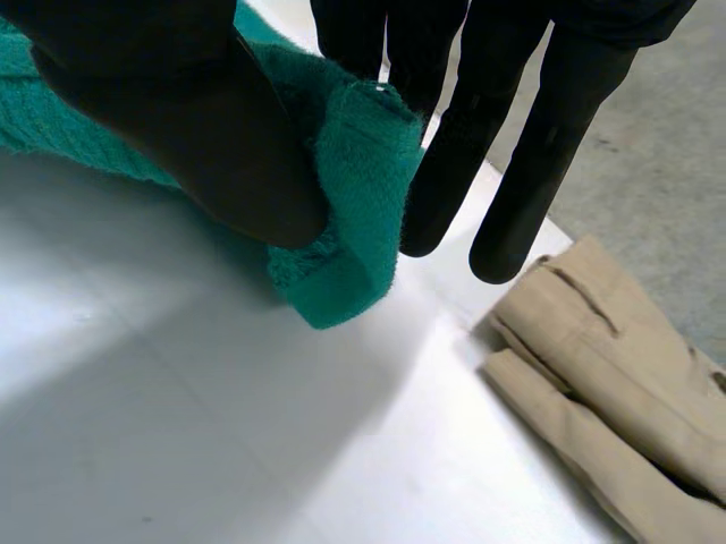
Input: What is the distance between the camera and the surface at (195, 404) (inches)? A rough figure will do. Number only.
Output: 5
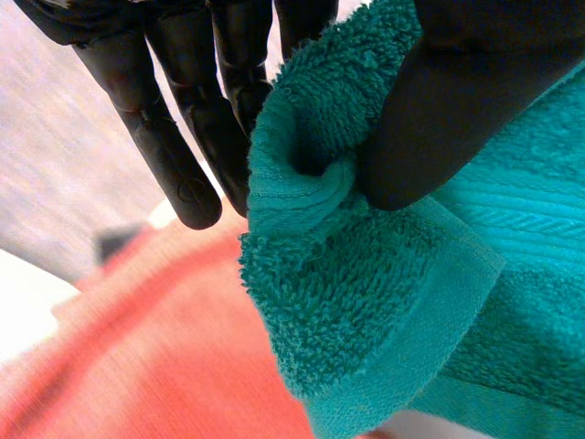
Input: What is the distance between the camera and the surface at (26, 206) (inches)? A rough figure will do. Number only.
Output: 22
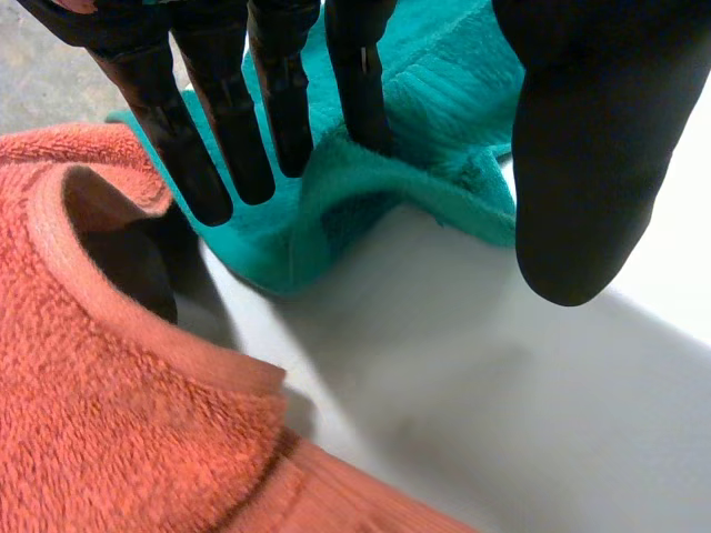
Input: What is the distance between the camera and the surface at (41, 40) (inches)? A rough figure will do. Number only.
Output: 20
